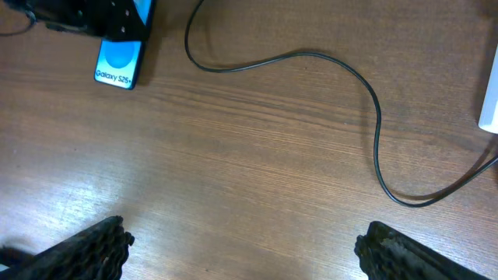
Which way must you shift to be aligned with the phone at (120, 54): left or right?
Left.
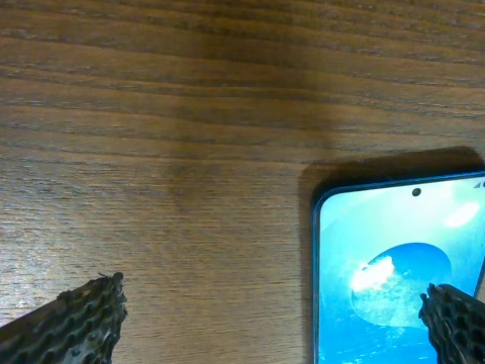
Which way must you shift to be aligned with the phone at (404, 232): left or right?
Right.
